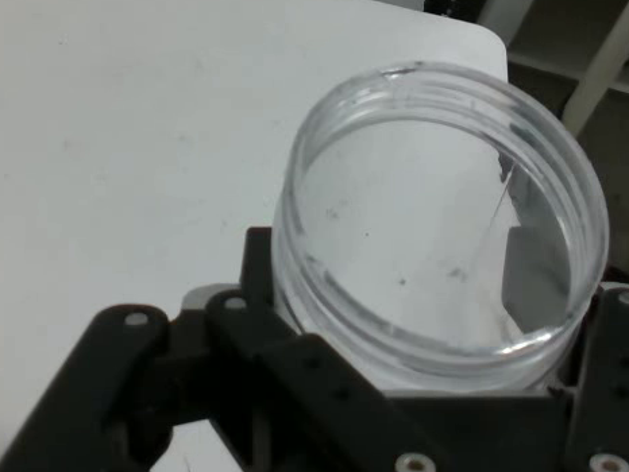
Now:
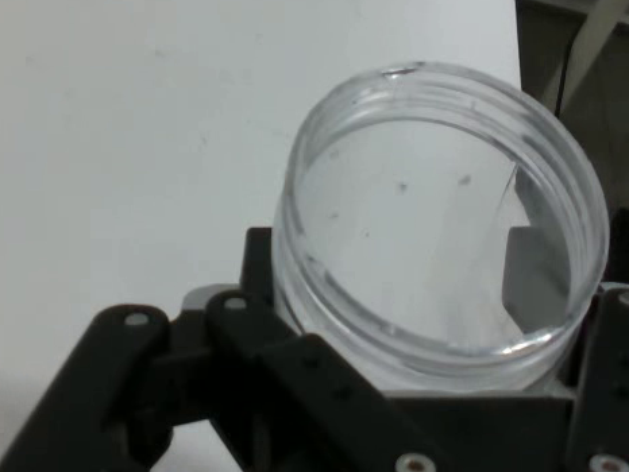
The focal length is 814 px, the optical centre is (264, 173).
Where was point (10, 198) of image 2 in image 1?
[43, 273]
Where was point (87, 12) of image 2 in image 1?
[114, 95]
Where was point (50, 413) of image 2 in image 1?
on the gripper
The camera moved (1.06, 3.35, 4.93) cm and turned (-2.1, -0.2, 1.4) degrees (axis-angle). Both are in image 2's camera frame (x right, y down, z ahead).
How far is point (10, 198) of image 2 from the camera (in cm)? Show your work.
Same point in image 1: (43, 273)
Lens distortion: small
Without the rotation = (43, 273) rotated by (2.1, 0.2, -1.4) degrees = (49, 248)
Disparity in y = 248 − 198 = 50 px
Pixels from centre = 248 − 173 = 75 px
Depth = (focal length × move down − pixels from centre × move ahead) ÷ disparity = (814 × 3.35 − 75 × 4.93) ÷ 50 = (2726.9 − 369.75) ÷ 50 = 2357.15 ÷ 50 = 47.1 cm
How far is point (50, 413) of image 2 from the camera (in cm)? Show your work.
Same point in image 1: it moves with the camera, so can't triangulate
Estimated depth ≈ 11.4 cm
